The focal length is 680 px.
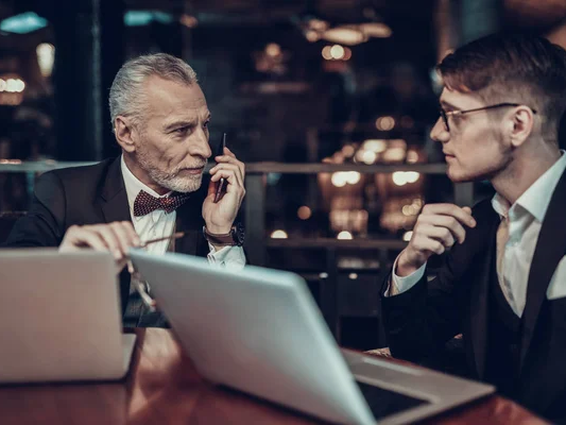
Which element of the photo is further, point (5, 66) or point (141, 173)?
point (5, 66)

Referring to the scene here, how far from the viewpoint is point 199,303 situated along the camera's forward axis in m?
1.01

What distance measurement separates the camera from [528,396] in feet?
4.73

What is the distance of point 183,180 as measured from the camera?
7.43ft

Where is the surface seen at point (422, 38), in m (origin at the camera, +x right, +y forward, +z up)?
(2.27, 11.11, 2.83)

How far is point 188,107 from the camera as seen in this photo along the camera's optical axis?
7.43 feet

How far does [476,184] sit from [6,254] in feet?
9.15

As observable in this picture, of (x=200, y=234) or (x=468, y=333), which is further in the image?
(x=200, y=234)

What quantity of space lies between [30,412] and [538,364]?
1.02 meters

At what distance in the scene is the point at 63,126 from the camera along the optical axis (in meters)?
4.13

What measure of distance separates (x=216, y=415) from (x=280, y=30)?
1031 centimetres

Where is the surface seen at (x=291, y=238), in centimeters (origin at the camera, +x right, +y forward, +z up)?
(4, 291, -11)

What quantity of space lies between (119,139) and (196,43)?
9.19 meters

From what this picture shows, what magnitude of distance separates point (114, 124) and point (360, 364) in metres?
1.48

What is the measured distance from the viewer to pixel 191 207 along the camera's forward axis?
2.42 meters

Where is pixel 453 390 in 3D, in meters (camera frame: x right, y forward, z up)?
(0.27, 1.09, -0.29)

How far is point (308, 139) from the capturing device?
335 inches

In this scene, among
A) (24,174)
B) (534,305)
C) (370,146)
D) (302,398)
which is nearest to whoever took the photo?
(302,398)

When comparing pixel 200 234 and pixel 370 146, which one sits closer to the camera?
pixel 200 234

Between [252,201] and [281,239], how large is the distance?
21cm

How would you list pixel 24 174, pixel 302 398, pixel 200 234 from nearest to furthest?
pixel 302 398
pixel 200 234
pixel 24 174

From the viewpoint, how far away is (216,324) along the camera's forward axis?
1016 mm

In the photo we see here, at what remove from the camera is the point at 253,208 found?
9.44ft
